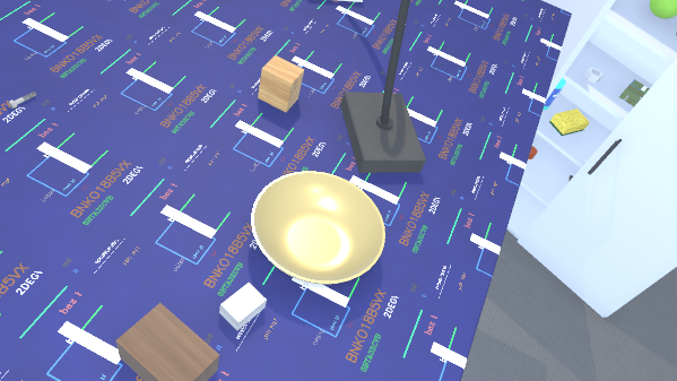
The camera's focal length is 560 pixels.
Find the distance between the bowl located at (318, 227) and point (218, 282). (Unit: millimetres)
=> 138 millimetres
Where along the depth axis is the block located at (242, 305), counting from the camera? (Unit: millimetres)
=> 559 millimetres
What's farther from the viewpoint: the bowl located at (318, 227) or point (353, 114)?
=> point (353, 114)
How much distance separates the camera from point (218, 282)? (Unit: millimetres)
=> 594 millimetres
